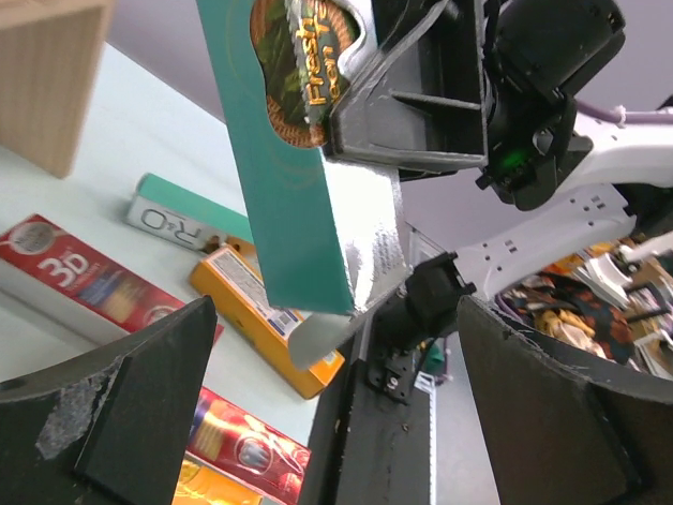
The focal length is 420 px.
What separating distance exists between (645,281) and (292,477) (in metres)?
1.796

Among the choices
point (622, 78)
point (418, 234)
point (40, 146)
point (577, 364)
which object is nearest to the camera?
point (577, 364)

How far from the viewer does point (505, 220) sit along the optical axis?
2.656 ft

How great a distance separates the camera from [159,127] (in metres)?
0.600

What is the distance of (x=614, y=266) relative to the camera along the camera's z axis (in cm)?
113.2

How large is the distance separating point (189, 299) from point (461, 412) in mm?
403

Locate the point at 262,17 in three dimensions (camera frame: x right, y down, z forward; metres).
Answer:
(-0.022, -0.070, 0.125)

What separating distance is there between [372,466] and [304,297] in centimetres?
37.4

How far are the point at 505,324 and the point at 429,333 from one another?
429 mm

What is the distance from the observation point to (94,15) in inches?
13.47

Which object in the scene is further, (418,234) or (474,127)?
(418,234)

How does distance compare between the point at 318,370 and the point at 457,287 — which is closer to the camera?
the point at 318,370

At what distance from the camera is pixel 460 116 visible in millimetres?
177

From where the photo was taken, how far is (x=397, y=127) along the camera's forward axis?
152 millimetres

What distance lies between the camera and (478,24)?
0.581ft

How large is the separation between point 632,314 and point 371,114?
1755 millimetres

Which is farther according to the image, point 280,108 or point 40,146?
point 40,146

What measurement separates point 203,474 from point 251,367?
141 mm

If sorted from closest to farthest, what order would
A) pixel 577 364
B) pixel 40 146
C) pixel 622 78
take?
pixel 577 364 < pixel 40 146 < pixel 622 78

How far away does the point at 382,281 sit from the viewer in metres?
0.144

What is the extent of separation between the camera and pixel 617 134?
332 mm

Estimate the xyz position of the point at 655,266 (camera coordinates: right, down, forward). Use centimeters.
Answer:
(126.3, 5.5, 163.3)

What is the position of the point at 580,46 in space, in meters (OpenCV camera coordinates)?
(0.135, -0.114, 0.230)
